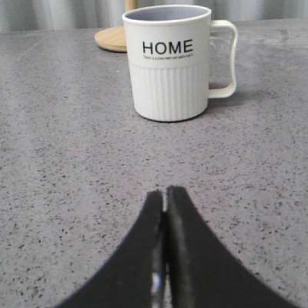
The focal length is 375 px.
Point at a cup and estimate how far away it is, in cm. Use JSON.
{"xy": [170, 64], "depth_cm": 33.2}
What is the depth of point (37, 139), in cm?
34.0
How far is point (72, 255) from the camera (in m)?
0.21
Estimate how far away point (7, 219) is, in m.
0.24
